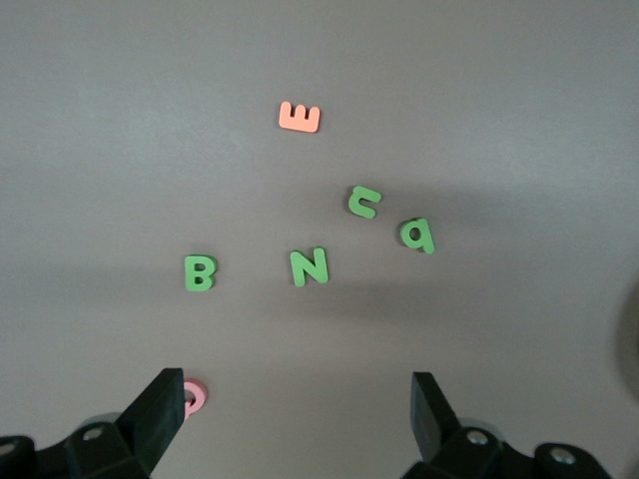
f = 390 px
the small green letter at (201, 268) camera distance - 340 mm
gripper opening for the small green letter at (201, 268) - 24 mm
